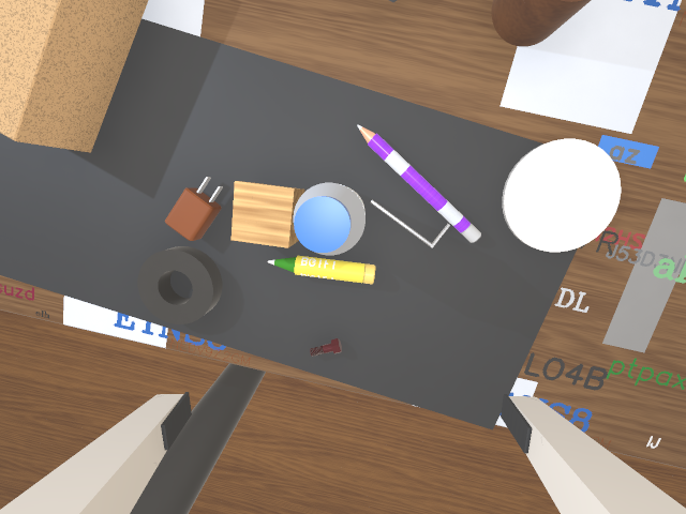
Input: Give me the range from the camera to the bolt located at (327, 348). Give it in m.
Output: 0.300 metres
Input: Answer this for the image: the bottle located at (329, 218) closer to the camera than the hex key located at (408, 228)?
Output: Yes
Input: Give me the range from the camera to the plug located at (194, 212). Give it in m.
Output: 0.272 metres
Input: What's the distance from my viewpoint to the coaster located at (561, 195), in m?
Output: 0.267 metres
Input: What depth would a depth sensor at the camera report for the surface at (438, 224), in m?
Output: 0.282 metres
